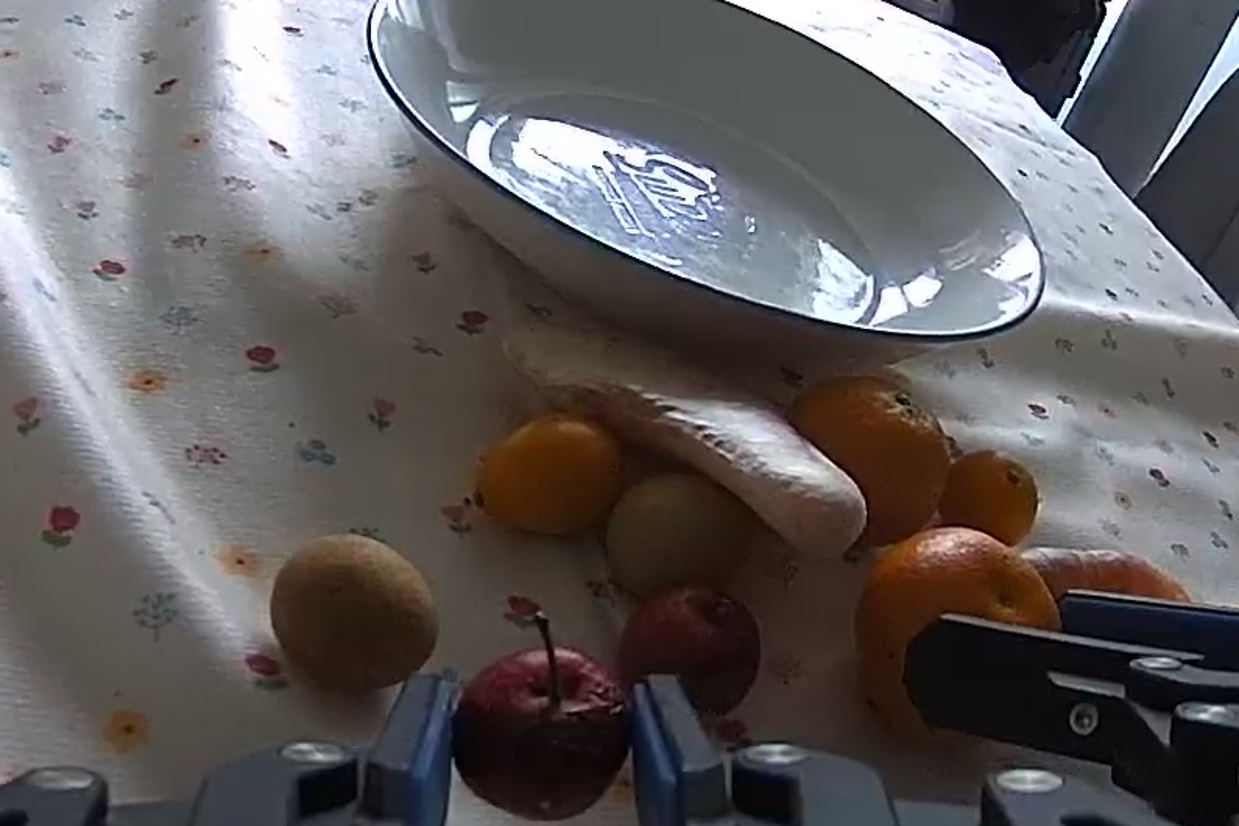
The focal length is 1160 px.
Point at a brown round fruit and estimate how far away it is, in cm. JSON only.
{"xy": [356, 631], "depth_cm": 18.1}
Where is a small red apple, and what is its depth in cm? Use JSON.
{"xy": [543, 733], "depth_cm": 13.5}
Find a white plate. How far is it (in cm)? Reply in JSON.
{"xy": [937, 231], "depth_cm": 35.4}
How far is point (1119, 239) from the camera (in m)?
0.47
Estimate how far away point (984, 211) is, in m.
0.35
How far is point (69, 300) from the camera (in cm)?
24.1
